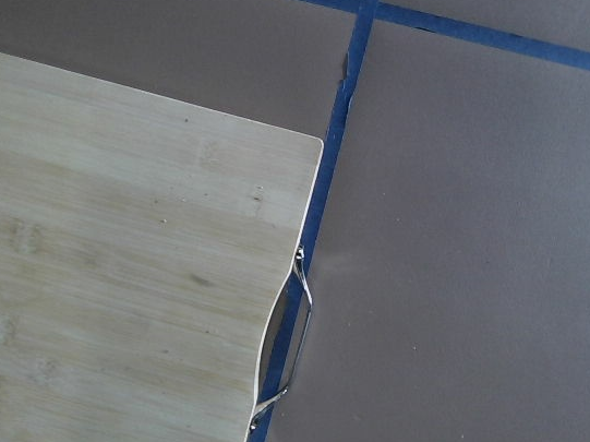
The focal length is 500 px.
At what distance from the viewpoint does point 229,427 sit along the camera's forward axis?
30.8 cm

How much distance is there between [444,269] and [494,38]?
14.3 cm

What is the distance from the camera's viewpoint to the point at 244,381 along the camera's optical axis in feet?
1.006

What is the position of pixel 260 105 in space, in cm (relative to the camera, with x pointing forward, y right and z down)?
(30.9, -2.1, -7.1)

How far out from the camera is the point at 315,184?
0.309 m

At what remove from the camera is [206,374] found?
30.7 centimetres

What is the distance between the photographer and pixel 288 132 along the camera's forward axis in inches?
11.84

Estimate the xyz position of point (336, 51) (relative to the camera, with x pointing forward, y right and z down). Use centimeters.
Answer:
(30.6, 2.5, -10.3)

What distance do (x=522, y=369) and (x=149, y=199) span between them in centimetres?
25.1

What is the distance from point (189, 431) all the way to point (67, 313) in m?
0.103

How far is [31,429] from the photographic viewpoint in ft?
1.030

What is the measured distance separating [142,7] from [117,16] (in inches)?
0.65

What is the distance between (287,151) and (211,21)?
0.306 feet

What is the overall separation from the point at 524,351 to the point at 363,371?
3.93 inches

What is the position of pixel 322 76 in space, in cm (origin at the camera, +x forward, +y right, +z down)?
(30.7, 1.7, -8.8)

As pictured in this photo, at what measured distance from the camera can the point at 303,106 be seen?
308 millimetres

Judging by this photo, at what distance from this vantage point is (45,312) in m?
0.310

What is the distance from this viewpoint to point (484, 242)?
0.307 metres
